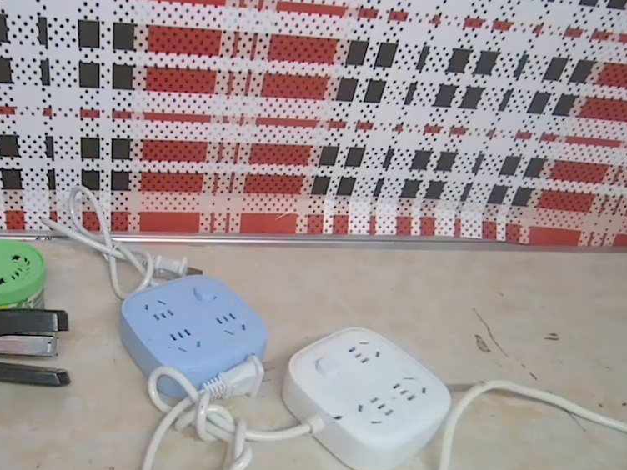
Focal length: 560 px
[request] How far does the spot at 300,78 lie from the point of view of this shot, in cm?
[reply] It's 59.3 cm away.
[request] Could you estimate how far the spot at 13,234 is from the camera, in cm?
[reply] 54.7 cm.
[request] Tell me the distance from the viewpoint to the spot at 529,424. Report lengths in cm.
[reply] 46.2 cm or so.
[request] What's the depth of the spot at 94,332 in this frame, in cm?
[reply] 42.7 cm or so.
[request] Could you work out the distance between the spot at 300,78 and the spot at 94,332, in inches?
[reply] Roughly 12.3 in.
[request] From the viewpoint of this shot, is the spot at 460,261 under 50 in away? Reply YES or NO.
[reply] YES.
